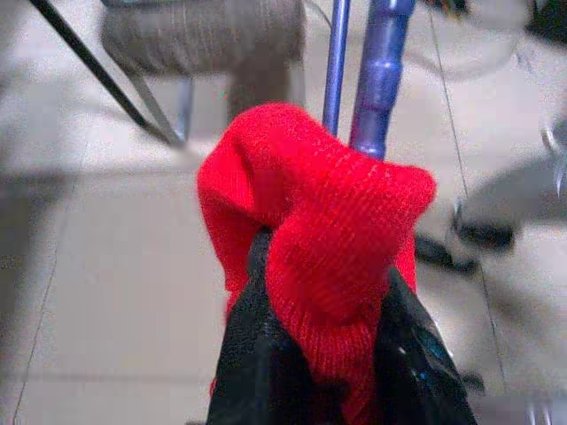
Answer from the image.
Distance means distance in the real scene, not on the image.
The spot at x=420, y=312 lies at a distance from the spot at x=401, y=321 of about 0.8 centimetres.
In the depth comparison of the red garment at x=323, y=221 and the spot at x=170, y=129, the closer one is the red garment at x=323, y=221.
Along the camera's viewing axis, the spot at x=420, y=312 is 6.6 centimetres out.
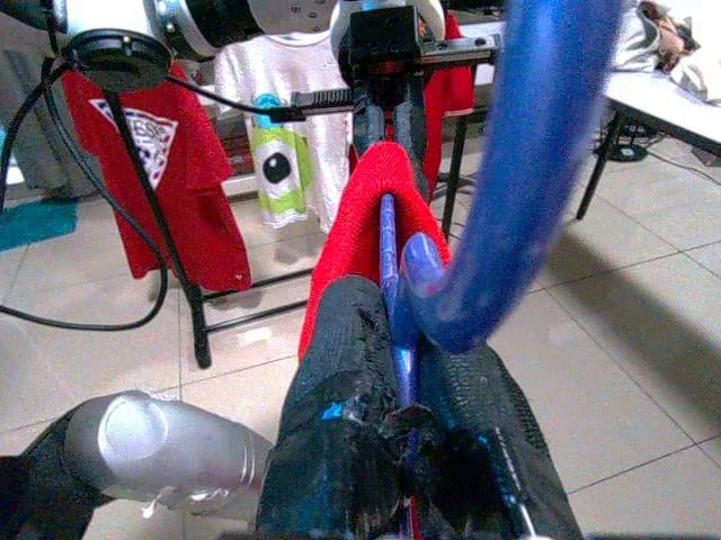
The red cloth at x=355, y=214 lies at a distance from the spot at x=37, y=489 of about 38.0 centimetres.
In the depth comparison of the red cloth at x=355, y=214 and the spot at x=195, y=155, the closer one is the red cloth at x=355, y=214.
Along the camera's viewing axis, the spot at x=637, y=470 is 92.1 centimetres out.
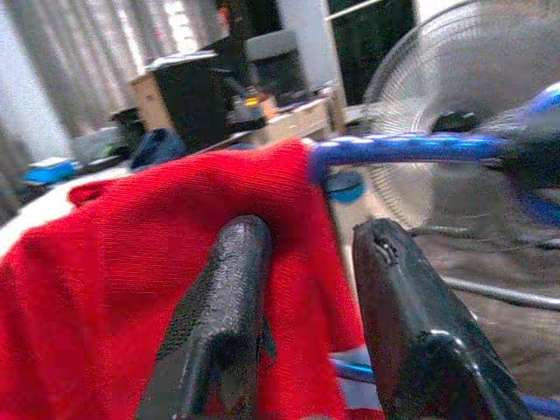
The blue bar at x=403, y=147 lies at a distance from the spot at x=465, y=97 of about 68.8 centimetres.
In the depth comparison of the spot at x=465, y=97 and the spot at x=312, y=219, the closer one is the spot at x=312, y=219.
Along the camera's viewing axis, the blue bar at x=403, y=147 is 9.2 centimetres out.
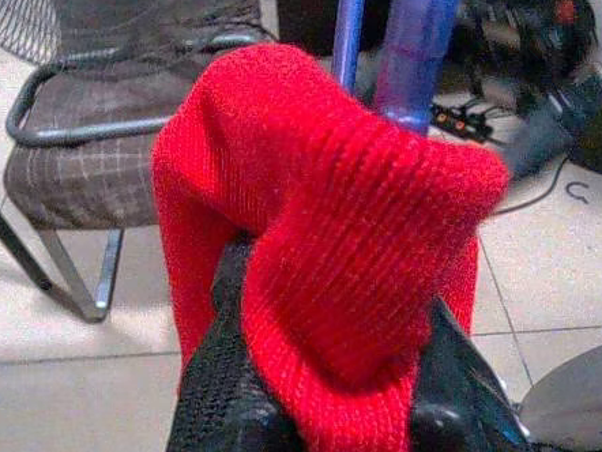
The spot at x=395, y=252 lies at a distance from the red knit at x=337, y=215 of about 0.7 centimetres.
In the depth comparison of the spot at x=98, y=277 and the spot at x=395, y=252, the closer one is the spot at x=395, y=252.
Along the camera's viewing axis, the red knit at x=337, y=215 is 5.5 centimetres out.
